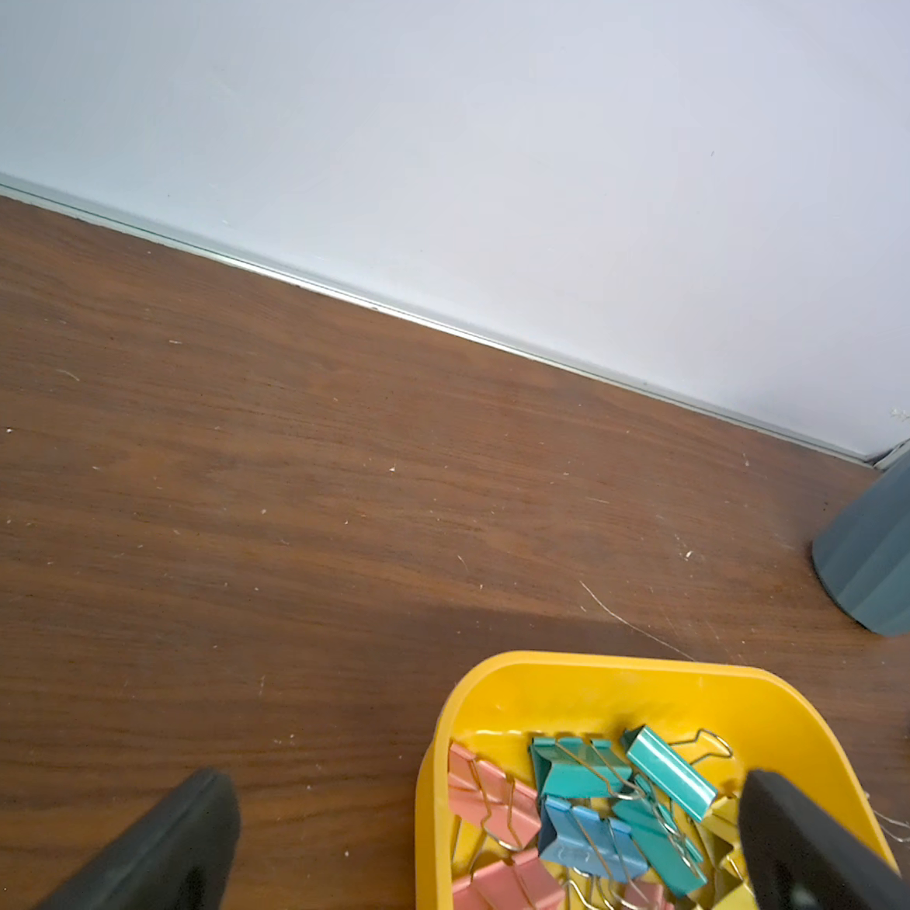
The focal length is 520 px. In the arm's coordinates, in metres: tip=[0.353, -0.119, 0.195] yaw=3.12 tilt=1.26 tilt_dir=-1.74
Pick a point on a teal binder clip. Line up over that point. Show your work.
Teal binder clip: at (580, 769)
Spot straight below the gripper: (299, 909)
Error right in the image ≈ 0.129 m
Error up in the image ≈ 0.060 m
Image right, in the arm's axes = (cos(yaw), sin(yaw)) = (cos(3.12), sin(3.12)) = (-1.000, 0.022)
Image up, in the arm's axes = (-sin(yaw), cos(yaw)) = (-0.022, -1.000)
Move = error right × image right + error up × image up = 0.129 × (-1.000, 0.022) + 0.060 × (-0.022, -1.000) = (-0.130, -0.057) m
New position = tip + move = (0.353, -0.119) + (-0.130, -0.057) = (0.223, -0.176) m
Length of the move = √((-0.130)² + (-0.057)²) = 0.142 m
Lined up before moving (within 0.02 m)? 0.142 ≥ 0.02, so no
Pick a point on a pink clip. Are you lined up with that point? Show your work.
Pink clip: at (491, 798)
Spot straight below the gripper: (299, 909)
Error right in the image ≈ 0.079 m
Error up in the image ≈ 0.043 m
Image right, in the arm's axes = (cos(yaw), sin(yaw)) = (cos(3.12), sin(3.12)) = (-1.000, 0.022)
Image up, in the arm's axes = (-sin(yaw), cos(yaw)) = (-0.022, -1.000)
Move = error right × image right + error up × image up = 0.079 × (-1.000, 0.022) + 0.043 × (-0.022, -1.000) = (-0.080, -0.041) m
New position = tip + move = (0.353, -0.119) + (-0.080, -0.041) = (0.273, -0.160) m
Length of the move = √((-0.080)² + (-0.041)²) = 0.090 m
Lined up (within 0.02 m)? 0.090 ≥ 0.02, so no
